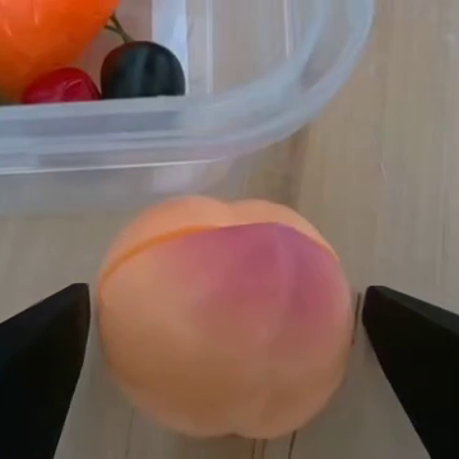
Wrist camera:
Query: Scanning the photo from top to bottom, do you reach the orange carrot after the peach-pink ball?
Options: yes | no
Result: no
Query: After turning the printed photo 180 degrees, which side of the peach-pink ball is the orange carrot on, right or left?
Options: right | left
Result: right
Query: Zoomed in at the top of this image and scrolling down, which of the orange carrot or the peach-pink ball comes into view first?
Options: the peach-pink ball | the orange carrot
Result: the orange carrot
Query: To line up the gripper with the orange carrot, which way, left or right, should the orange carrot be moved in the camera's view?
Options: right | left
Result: right
